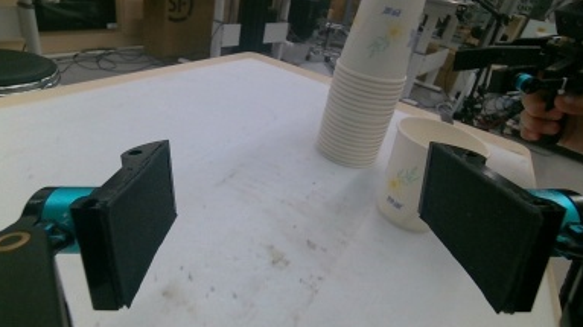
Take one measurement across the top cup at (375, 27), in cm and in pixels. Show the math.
Real span ≈ 5.8 cm
Endpoints: (353, 21), (415, 38)
Span in the image = √((415 - 353)² + (38 - 21)²) = 64 px
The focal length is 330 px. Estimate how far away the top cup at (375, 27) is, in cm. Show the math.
Depth = focal length · real span / span in the image = 330 · 5.8 / 64 = 29.9 cm
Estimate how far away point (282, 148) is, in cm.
36.9
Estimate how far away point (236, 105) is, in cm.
45.1
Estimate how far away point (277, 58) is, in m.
2.934
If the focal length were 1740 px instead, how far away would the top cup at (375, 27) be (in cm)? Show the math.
Depth = focal length · real span / span in the image = 1740 · 5.8 / 64 = 157.7 cm
